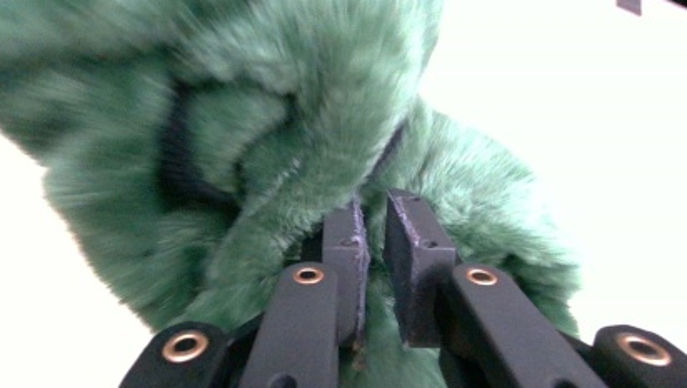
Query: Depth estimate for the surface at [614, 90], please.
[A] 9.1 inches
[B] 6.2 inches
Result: A
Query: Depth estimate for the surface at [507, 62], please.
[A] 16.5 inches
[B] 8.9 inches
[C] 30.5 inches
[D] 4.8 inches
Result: B
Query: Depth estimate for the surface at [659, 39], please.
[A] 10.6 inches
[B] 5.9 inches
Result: A
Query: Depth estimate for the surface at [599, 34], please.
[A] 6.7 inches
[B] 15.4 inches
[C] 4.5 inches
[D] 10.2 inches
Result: D
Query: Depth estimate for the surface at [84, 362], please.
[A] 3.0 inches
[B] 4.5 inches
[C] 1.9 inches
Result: B
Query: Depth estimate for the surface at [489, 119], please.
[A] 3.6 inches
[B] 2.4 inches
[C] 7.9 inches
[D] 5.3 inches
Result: C
